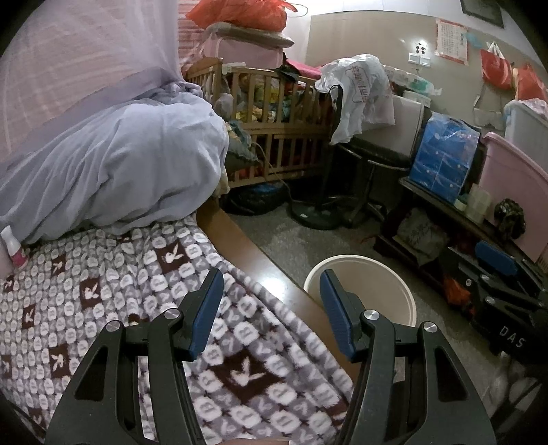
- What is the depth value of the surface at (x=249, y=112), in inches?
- 35.7 inches
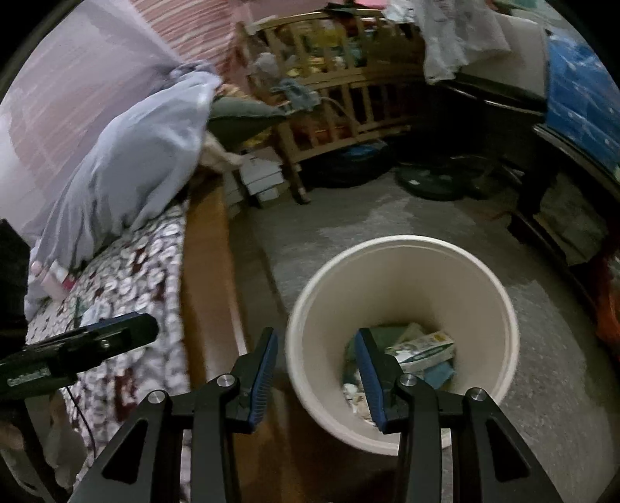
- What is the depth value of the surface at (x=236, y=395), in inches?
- 2.9 inches
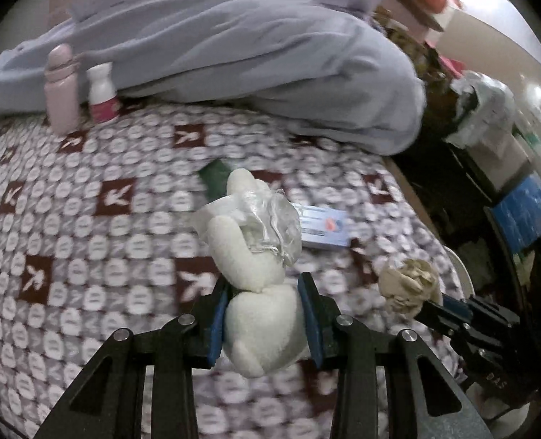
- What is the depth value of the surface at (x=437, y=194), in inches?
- 45.9 inches
